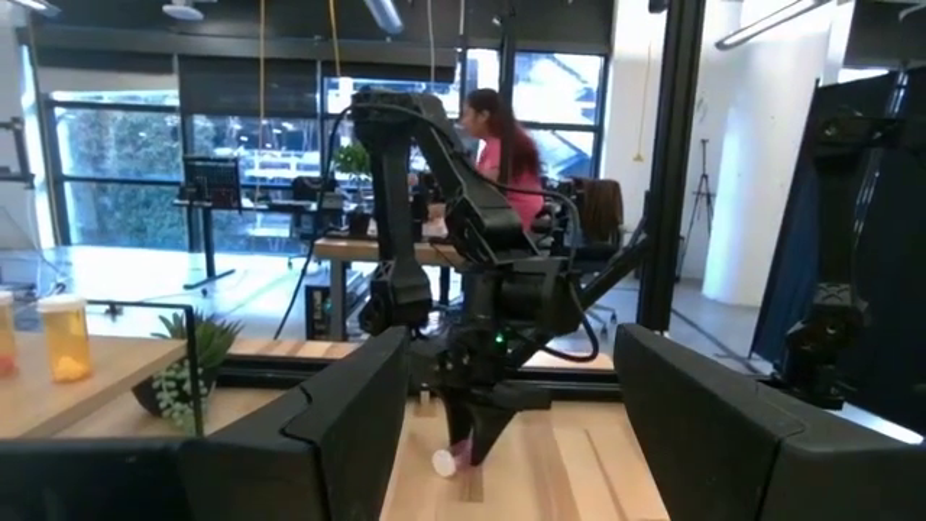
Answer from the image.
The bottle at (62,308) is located 0.370 m from the end effector's fingertips.
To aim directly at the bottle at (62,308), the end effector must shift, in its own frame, down.
